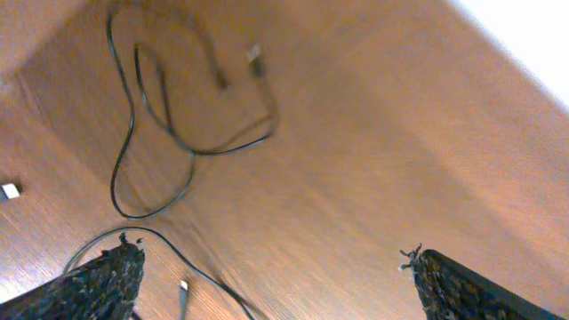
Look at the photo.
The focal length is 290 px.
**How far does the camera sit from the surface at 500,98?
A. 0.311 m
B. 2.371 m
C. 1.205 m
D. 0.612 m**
A

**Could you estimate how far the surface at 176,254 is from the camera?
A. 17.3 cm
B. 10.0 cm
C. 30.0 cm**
C

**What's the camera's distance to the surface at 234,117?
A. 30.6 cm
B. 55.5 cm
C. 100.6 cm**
A

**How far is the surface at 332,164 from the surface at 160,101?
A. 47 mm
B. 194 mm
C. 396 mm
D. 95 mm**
B

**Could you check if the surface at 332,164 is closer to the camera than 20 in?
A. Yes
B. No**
A

